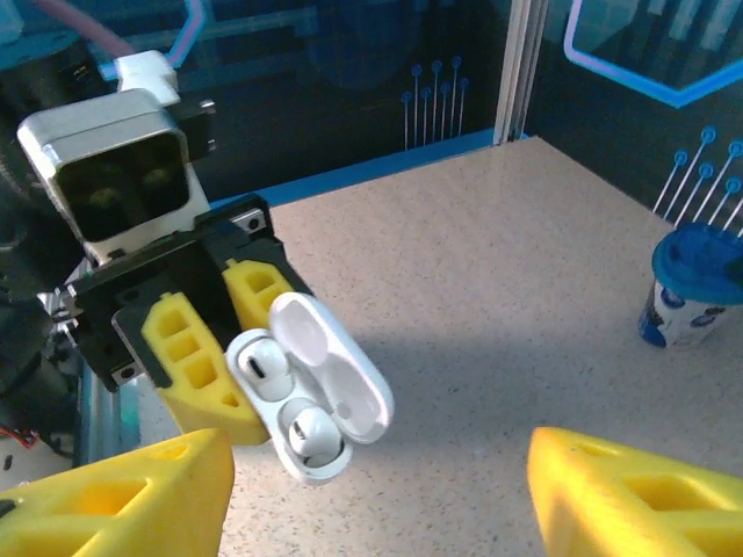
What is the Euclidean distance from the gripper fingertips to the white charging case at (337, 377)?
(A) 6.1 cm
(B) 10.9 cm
A
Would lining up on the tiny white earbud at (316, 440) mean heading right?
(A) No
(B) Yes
A
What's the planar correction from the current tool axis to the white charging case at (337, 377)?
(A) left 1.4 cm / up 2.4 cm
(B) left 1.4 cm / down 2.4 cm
B
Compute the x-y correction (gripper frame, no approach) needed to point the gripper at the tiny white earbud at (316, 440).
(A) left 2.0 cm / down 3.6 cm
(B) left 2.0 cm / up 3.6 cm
A
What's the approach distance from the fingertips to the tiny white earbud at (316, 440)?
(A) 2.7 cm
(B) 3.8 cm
B
